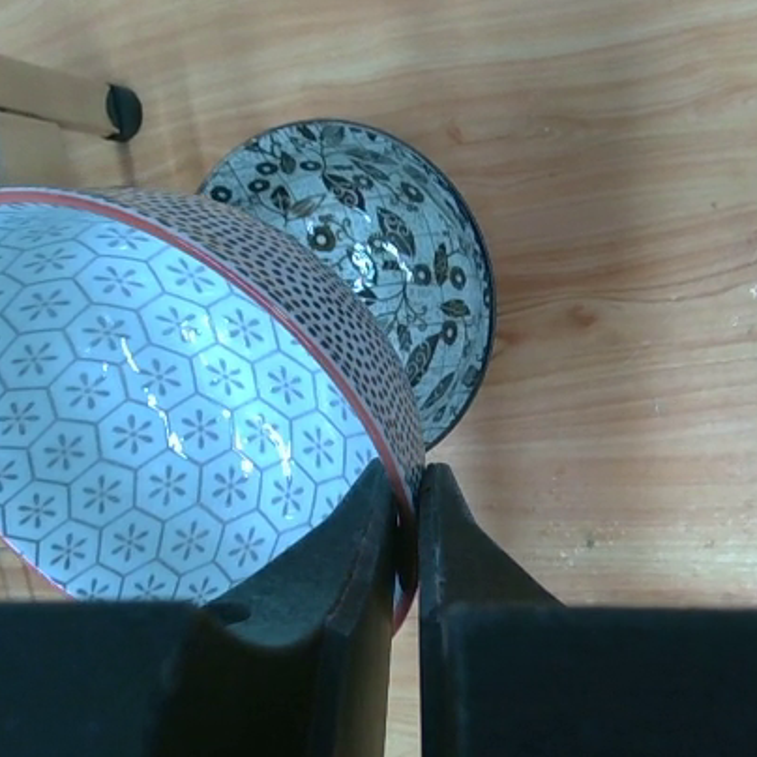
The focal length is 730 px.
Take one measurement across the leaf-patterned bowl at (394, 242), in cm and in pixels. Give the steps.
True size ≈ 10.2 cm
Edges: (273, 128), (486, 365)
Apparent size = √((486 - 273)² + (365 - 128)²) = 319 px
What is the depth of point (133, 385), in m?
0.17
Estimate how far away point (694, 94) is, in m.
0.25
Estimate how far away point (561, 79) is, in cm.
25.9
